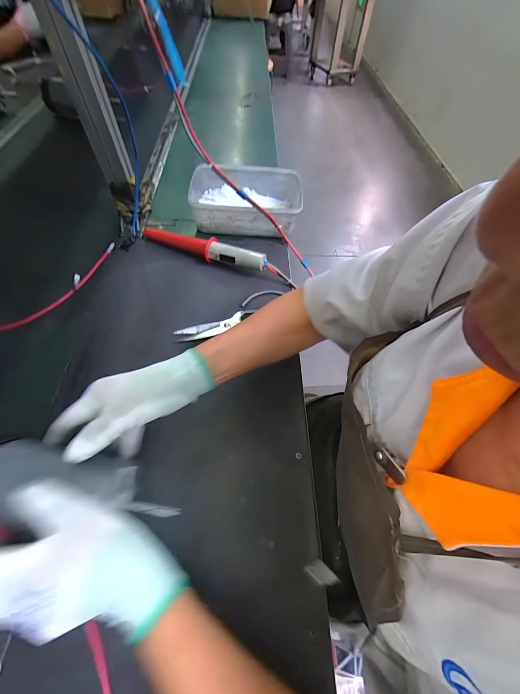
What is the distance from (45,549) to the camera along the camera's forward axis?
20.4cm

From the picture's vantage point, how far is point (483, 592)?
0.444 feet

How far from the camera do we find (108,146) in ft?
1.551

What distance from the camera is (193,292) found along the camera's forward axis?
0.482 meters

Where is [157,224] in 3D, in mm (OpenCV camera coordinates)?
(-220, -264, 585)

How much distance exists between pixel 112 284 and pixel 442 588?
0.555 m

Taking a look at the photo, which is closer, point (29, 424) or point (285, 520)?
point (285, 520)

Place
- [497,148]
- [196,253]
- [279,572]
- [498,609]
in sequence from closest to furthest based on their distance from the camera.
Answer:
[498,609] < [279,572] < [196,253] < [497,148]

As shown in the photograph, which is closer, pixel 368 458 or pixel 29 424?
pixel 368 458

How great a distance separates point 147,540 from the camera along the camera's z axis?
0.779 ft

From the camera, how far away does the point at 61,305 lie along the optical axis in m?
0.457

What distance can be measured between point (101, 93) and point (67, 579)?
61.7cm

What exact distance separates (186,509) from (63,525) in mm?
122

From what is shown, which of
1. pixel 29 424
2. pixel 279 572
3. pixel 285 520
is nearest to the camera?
pixel 279 572

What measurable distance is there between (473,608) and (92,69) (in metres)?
0.692

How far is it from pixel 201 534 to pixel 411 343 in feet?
0.940

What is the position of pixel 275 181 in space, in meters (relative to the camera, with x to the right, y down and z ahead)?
(0.036, -0.371, 0.612)

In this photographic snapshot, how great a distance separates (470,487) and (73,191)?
1.370m

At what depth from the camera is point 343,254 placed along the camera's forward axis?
169.0 cm

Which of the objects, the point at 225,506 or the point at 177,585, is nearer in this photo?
the point at 177,585

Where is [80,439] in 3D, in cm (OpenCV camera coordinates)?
(-16.8, 8.6, 25.4)

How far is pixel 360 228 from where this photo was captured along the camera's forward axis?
1948 mm

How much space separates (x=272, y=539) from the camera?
0.304 metres
